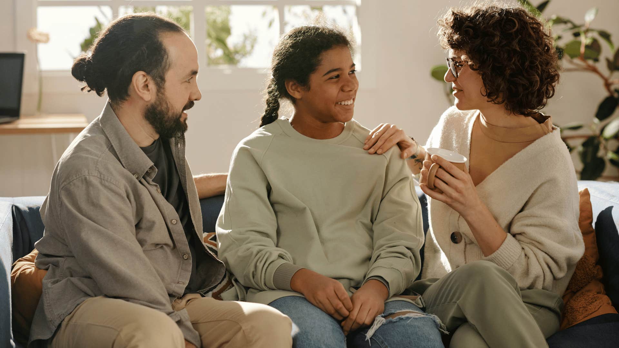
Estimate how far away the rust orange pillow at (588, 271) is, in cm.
305.7
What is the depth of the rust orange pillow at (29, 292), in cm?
284.0
